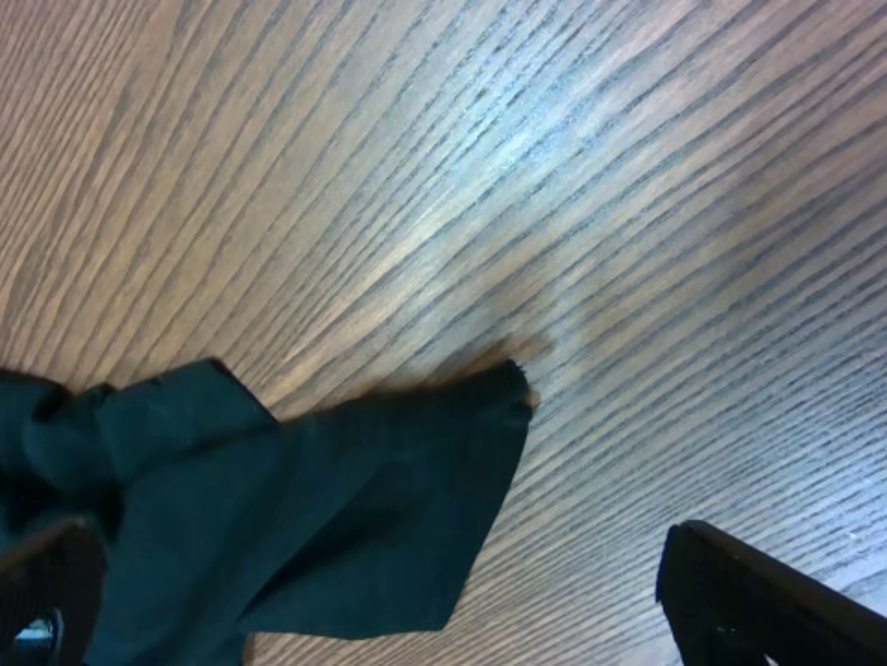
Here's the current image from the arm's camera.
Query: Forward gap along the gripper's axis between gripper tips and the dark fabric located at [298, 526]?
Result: 106 mm from the fingertips.
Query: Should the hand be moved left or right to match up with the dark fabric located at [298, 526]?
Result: Left, as far as I can tell.
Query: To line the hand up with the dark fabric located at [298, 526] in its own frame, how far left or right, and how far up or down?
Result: The gripper should go 32 mm to the left and 92 mm down.
